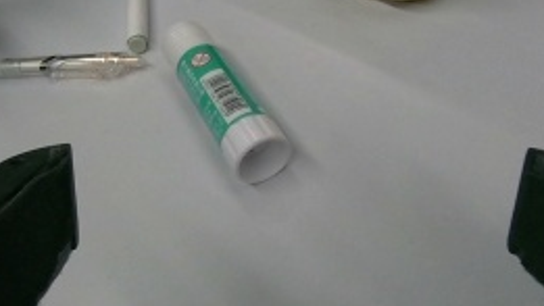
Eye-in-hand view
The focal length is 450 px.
Question: How far away from the viewer does pixel x=317, y=230 sit?
Answer: 6.8 inches

Question: How far away from the viewer does pixel x=236, y=267 sit?
Answer: 6.6 inches

Question: How far away from the viewer does pixel x=313, y=284 sit?
Answer: 6.3 inches

Question: How far away from the viewer does pixel x=326, y=98 sit?
Answer: 8.3 inches

Question: How far away from the viewer does pixel x=322, y=223 sit?
Answer: 6.8 inches

Question: How far away from the viewer does pixel x=180, y=236 sit?
Answer: 7.1 inches

